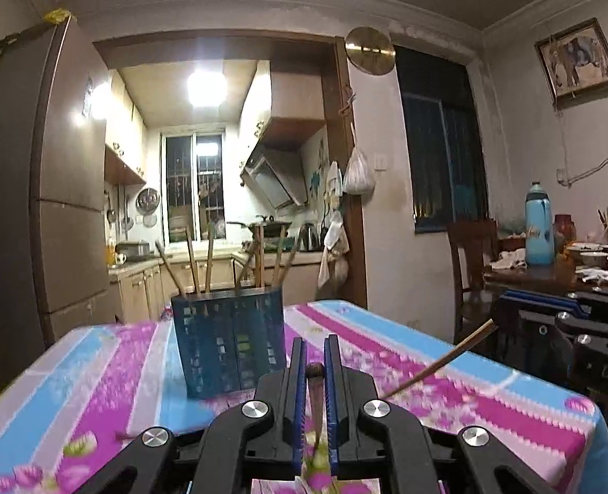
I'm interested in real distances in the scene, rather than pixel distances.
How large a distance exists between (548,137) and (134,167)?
3501mm

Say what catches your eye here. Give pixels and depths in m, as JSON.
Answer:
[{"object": "blue flask", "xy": [539, 226], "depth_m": 1.087}]

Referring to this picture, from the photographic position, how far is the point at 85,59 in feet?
3.002

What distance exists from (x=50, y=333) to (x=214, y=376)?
76.2 centimetres

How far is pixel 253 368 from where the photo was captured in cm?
40.5

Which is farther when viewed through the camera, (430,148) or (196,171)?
(196,171)

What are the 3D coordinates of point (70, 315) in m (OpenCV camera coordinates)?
(-0.791, 0.220, 0.875)

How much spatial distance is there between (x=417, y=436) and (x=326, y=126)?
2.175 metres

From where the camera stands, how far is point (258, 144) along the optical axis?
7.942 ft

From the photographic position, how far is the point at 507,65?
6.231ft

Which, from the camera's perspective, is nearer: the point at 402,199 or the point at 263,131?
the point at 402,199

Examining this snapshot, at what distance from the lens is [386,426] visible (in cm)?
7.0

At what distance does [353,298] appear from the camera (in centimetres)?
184.3

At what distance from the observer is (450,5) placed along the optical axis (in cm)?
170.9

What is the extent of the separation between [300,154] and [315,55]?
0.922 metres

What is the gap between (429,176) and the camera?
6.523ft

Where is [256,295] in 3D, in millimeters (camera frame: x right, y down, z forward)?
(-59, 60, 401)

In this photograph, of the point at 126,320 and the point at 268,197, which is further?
the point at 268,197
